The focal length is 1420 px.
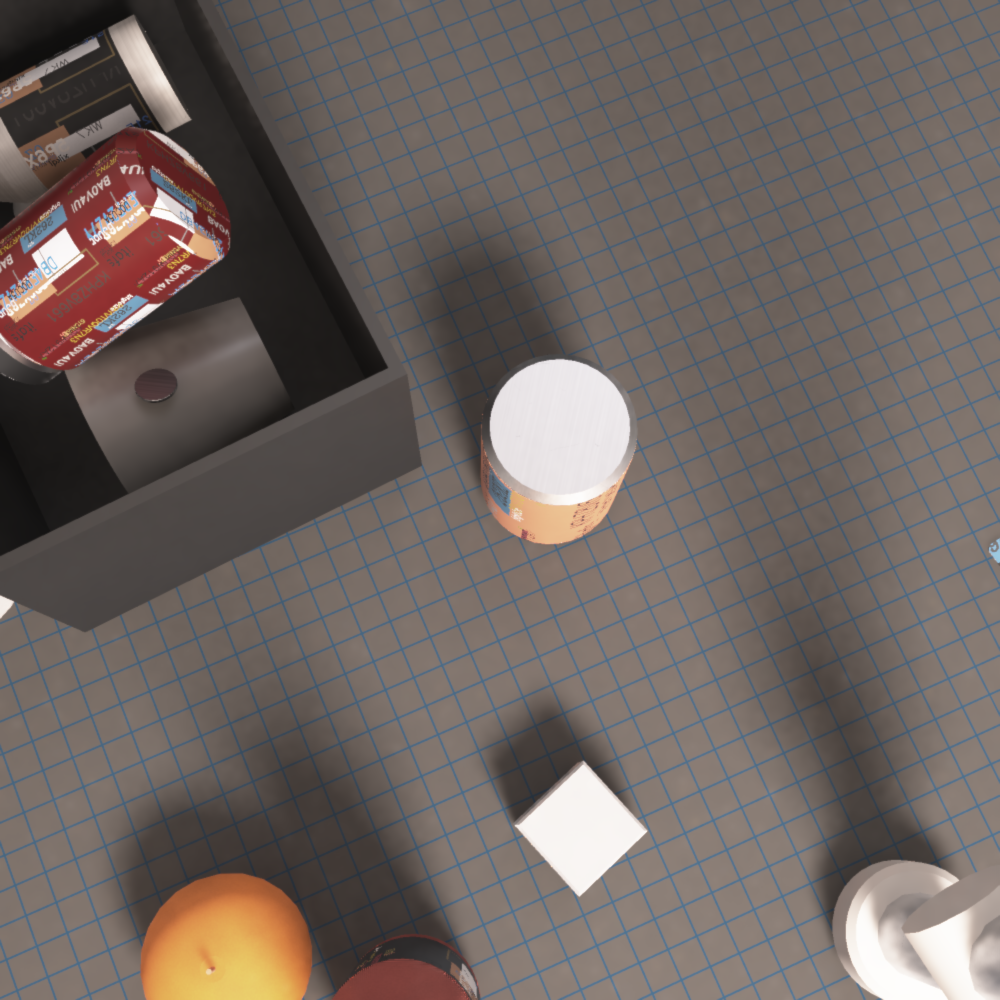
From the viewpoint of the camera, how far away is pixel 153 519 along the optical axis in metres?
0.625

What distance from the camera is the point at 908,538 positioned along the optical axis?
0.771 m

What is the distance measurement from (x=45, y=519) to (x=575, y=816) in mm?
324

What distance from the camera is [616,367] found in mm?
789

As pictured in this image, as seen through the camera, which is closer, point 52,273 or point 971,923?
point 971,923

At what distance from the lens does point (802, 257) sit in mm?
804

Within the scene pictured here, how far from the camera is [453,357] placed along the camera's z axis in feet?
2.586

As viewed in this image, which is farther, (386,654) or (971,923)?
(386,654)

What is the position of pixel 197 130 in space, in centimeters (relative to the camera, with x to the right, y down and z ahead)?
(-17.3, -21.1, 81.1)

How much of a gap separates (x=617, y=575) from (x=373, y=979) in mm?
266

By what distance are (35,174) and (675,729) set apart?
1.447ft

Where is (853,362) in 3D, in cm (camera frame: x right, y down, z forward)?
(19.7, -7.7, 79.1)

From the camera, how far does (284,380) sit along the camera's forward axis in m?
0.781

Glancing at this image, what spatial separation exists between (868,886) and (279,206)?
0.470 m

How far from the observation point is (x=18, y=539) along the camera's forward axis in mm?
678

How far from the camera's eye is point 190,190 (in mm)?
638

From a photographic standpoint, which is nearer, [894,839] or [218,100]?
[894,839]
